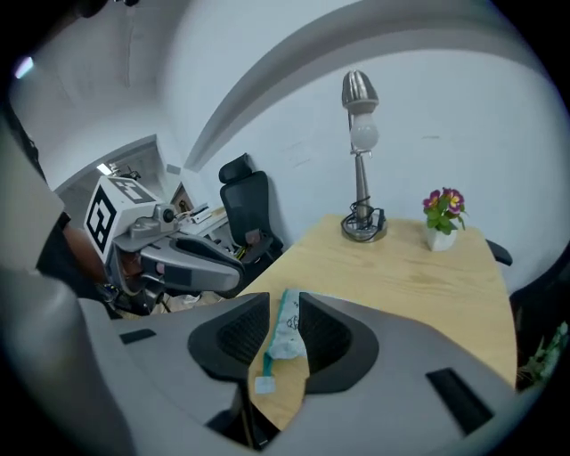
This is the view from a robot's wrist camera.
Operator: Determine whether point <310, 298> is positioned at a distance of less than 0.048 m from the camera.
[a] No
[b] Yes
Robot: [a]
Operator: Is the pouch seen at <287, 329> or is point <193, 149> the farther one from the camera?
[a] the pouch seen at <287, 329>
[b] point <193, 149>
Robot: [b]
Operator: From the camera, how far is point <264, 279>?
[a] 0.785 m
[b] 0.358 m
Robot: [b]
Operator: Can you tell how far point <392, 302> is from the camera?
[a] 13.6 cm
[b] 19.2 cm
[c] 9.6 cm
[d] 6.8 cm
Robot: [b]
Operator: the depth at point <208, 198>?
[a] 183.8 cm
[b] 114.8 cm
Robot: [a]
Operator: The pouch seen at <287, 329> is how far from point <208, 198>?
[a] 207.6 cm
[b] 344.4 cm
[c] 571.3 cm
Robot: [a]
